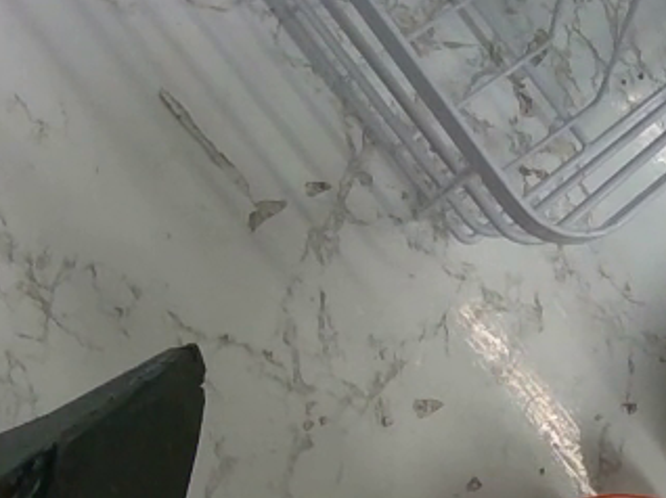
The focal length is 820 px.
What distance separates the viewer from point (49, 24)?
0.305 meters

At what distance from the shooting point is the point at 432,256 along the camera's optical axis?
1.015ft

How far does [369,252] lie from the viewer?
30.7cm

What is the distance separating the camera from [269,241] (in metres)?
0.302

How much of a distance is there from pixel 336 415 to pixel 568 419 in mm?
90

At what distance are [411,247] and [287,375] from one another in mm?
66

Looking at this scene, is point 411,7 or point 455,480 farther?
point 411,7

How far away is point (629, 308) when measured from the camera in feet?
1.041

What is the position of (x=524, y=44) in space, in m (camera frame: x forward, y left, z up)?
(0.331, -0.079, 0.084)

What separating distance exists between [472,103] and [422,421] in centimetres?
12.6

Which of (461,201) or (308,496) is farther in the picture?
(461,201)

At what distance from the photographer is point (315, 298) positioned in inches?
11.84

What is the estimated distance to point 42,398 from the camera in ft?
0.928

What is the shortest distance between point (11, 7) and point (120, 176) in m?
0.071

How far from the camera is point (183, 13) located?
12.30 inches

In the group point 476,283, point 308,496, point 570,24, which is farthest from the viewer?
point 570,24

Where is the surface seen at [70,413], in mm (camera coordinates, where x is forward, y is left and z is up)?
(115, 35, -22)

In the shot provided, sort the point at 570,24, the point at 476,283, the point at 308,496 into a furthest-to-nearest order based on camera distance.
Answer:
1. the point at 570,24
2. the point at 476,283
3. the point at 308,496

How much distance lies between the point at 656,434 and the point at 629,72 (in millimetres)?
151

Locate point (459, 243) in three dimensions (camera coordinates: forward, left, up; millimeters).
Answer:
(312, -49, 2)

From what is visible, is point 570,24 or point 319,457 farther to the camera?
point 570,24

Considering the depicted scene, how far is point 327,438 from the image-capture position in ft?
0.960

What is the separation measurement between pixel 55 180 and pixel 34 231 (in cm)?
1.9
